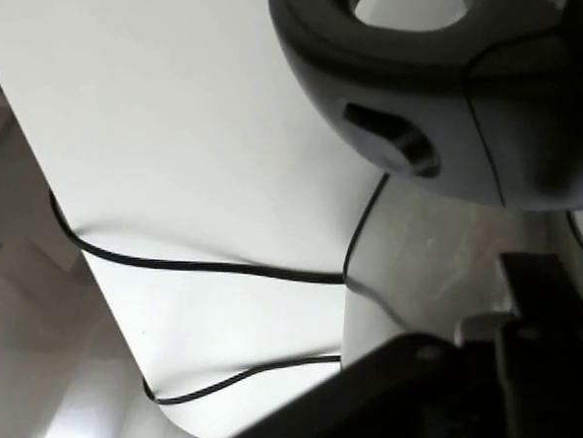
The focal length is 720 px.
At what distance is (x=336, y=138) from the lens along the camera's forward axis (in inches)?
17.06

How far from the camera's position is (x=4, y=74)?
0.45m

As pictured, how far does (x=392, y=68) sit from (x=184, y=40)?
0.27 m

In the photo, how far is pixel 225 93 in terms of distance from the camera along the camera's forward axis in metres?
0.43

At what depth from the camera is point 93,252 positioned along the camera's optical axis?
1.826 feet

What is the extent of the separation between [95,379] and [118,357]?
36 mm

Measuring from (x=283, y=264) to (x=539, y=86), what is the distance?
16.03 inches

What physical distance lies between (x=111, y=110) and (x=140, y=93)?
0.03 metres

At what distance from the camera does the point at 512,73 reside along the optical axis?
140 mm

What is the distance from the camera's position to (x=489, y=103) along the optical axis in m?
0.14

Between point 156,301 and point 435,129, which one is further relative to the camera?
point 156,301

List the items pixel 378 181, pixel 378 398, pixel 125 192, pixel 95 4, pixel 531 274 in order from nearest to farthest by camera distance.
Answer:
pixel 378 398, pixel 531 274, pixel 95 4, pixel 378 181, pixel 125 192

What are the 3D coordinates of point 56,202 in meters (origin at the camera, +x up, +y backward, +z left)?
(0.012, -0.535, 0.161)

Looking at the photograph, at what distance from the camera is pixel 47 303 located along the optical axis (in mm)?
976

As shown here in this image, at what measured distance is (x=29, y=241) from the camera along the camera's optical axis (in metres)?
1.03

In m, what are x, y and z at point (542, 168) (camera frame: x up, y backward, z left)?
(0.011, -0.145, -0.052)

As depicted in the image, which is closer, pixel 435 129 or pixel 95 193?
pixel 435 129

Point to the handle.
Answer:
(368, 47)
